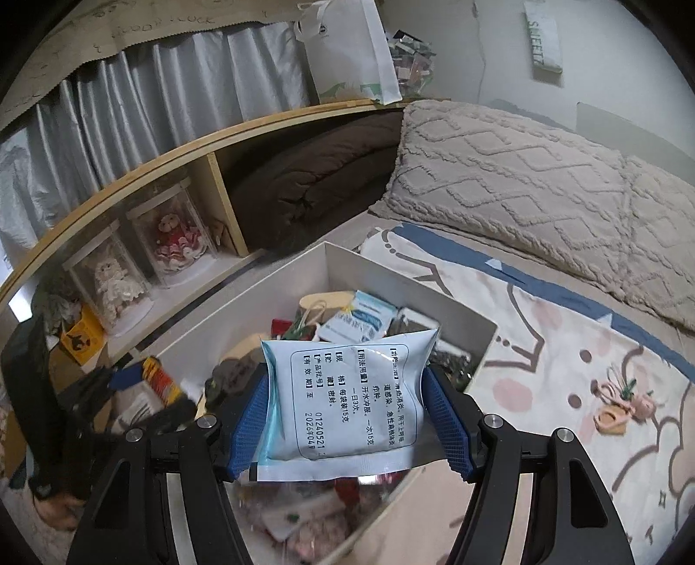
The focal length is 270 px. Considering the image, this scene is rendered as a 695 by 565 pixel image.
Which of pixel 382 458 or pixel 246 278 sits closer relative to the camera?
pixel 382 458

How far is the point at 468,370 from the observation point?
0.278m

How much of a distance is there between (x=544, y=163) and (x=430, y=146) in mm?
292

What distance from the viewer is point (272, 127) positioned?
47.1 centimetres

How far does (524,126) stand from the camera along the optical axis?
461 millimetres

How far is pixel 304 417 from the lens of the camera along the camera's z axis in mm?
96

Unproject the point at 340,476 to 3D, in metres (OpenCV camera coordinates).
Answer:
(-0.004, 0.070, 0.089)

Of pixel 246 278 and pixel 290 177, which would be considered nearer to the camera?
pixel 290 177

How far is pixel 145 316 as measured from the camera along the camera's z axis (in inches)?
18.43

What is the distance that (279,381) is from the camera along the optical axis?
0.336 feet

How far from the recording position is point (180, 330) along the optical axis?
17.82 inches

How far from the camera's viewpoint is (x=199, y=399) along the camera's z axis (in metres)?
0.250

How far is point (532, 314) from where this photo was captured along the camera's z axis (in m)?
0.368

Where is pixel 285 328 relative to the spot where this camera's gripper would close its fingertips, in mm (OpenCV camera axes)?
(-89, 3, 228)

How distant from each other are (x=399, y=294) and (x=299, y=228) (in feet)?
1.026

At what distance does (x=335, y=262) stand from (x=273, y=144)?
1.602 ft

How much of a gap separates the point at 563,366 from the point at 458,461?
1.186ft

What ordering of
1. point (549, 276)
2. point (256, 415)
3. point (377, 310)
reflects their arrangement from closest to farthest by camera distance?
point (256, 415) → point (377, 310) → point (549, 276)

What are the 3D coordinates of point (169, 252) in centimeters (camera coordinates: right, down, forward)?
(-42.2, -10.9, 51.9)

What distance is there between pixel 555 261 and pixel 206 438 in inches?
25.84

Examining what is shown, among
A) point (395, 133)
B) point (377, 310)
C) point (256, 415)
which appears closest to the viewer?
point (256, 415)

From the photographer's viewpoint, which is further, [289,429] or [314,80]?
[314,80]

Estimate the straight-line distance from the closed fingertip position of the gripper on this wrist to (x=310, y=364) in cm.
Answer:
3.2

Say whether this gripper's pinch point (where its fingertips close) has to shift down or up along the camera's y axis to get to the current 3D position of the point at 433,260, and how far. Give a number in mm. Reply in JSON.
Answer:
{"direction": "up", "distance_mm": 109}

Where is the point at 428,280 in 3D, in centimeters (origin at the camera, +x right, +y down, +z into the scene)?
(13.6, -3.4, 45.6)

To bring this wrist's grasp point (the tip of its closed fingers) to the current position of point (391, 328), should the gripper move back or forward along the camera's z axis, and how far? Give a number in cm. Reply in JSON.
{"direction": "forward", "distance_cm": 19.2}

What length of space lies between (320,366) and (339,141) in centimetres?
59.1
